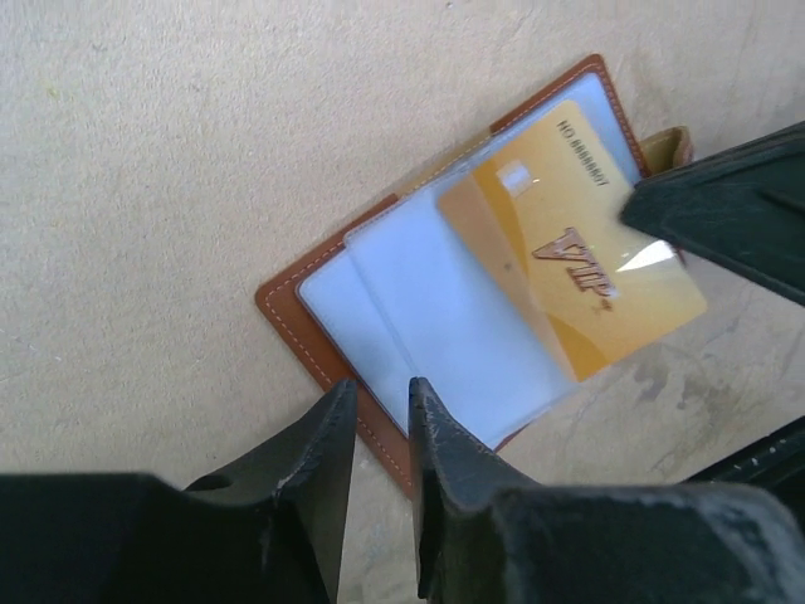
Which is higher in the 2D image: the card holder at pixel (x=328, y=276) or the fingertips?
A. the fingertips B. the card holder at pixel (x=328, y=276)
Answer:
B. the card holder at pixel (x=328, y=276)
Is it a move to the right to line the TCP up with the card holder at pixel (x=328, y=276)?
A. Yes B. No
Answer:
B. No
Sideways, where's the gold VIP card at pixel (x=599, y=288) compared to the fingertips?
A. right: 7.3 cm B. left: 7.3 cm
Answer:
A. right: 7.3 cm
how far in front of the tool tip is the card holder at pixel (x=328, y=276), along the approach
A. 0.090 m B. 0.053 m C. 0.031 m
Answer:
C. 0.031 m
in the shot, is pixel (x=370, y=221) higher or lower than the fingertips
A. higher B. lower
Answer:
A. higher
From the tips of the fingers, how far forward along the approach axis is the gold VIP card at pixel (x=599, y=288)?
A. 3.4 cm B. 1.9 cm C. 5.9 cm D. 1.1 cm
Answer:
A. 3.4 cm
